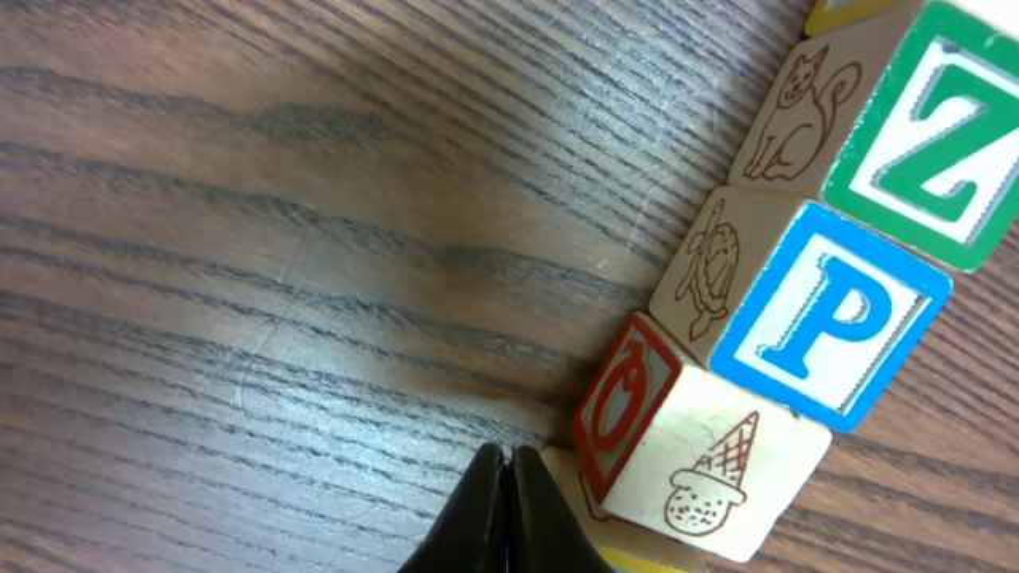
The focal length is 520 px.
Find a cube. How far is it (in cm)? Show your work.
Pixel: (798, 303)
Endpoints: (748, 389), (843, 218)
Size in the image = √((843 − 748)² + (389 − 218)²) = 196 px
Physical size ≈ 3.0 cm
Distance = focal length × physical size ÷ size in the image = 520 × 3.0 ÷ 196 = 8.0 cm
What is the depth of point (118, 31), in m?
0.092
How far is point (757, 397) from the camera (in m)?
0.083
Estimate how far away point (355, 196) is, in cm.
10.2
